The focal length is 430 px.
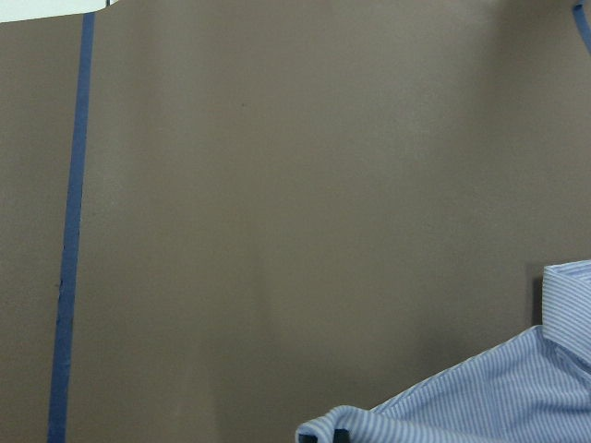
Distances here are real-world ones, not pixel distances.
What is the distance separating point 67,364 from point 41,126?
176 millimetres

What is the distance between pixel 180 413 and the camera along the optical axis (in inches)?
9.31

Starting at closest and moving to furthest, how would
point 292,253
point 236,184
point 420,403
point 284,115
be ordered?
point 420,403 < point 292,253 < point 236,184 < point 284,115

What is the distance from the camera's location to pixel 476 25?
1.138 ft

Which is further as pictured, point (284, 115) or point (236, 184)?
point (284, 115)

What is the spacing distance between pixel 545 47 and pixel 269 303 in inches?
11.54

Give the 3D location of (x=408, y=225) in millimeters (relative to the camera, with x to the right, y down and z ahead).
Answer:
(73, 1, 278)

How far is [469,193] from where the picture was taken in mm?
286

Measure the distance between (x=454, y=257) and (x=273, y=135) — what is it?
0.487ft

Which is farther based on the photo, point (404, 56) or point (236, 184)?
point (404, 56)

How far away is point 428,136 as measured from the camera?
0.31 m

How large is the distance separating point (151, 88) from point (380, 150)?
0.586 feet

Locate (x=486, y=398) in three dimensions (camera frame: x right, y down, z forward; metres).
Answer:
(0.103, 0.094, 0.231)

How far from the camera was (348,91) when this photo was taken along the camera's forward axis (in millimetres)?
322

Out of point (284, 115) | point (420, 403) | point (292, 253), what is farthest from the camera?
point (284, 115)

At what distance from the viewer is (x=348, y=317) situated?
255 mm

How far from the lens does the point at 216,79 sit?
329 mm

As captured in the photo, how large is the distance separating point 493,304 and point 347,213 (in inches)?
4.08

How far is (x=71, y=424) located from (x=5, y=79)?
0.27 m

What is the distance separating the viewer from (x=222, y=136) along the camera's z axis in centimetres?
30.9

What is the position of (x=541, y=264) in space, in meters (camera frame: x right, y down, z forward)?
(0.152, 0.025, 0.266)

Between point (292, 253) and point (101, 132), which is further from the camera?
point (101, 132)

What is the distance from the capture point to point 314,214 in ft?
0.93
